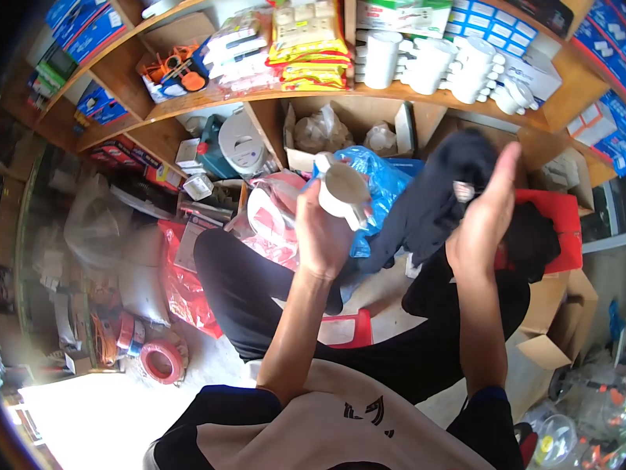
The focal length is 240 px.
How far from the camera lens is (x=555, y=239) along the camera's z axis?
1.320ft

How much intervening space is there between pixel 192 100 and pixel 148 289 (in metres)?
1.016

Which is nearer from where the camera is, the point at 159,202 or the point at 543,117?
the point at 543,117

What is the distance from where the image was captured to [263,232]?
90.0cm

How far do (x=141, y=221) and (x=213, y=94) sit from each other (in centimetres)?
96.4

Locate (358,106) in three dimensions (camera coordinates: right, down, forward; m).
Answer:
(0.156, -0.463, 0.769)

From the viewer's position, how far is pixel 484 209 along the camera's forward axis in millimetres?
164

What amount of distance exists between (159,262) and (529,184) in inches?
66.58

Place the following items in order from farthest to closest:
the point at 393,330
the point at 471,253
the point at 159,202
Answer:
the point at 159,202 → the point at 393,330 → the point at 471,253

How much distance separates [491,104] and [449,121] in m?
0.271

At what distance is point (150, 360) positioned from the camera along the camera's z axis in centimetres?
95.6

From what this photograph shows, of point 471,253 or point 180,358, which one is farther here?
point 180,358

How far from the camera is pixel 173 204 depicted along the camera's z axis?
117.3cm

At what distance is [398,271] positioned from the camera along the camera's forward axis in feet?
3.405

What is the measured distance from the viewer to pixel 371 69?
16.31 inches

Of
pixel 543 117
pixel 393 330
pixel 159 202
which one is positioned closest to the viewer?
pixel 543 117

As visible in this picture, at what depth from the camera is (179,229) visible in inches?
37.44

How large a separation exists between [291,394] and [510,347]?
3.782 ft

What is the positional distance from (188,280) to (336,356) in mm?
758

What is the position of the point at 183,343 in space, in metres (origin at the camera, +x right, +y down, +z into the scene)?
(-0.750, 0.608, 1.133)

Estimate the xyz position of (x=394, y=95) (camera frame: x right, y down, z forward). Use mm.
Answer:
(181, -323, 467)

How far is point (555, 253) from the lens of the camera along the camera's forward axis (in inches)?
15.61

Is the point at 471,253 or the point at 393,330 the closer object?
the point at 471,253
